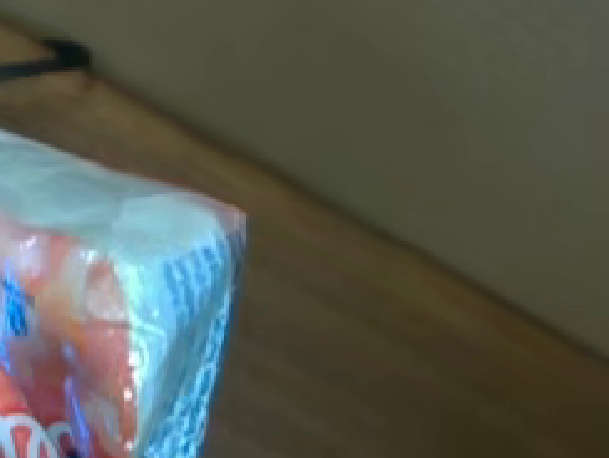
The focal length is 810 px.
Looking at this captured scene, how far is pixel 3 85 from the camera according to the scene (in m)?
0.27

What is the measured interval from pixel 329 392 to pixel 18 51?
0.18 meters

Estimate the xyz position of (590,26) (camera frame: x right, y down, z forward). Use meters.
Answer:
(0.081, -0.060, 0.263)

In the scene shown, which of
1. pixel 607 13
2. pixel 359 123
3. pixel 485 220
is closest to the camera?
pixel 607 13

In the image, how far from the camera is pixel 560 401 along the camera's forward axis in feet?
1.47

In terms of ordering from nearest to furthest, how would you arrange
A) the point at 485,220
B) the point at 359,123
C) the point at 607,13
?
the point at 607,13
the point at 359,123
the point at 485,220

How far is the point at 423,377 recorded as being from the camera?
384 mm

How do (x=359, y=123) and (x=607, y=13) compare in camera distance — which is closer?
(x=607, y=13)

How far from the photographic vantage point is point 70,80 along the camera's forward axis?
0.957 ft

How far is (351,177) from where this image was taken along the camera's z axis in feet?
1.15

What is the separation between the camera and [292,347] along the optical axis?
1.099ft

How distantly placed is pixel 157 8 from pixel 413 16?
3.21 inches

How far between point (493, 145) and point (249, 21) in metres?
0.11

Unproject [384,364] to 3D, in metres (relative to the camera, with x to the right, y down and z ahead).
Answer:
(0.031, 0.058, 0.368)

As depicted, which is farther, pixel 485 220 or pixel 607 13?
pixel 485 220

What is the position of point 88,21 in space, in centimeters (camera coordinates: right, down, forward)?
(-7.6, -7.4, 27.5)

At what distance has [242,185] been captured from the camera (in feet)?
1.11

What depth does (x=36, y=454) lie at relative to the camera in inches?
3.65

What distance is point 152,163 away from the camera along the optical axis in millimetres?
309

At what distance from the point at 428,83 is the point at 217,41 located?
0.07 metres

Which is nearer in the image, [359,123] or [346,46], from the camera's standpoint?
[346,46]

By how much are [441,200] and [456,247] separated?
1.64 inches

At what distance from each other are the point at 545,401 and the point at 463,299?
0.07 m
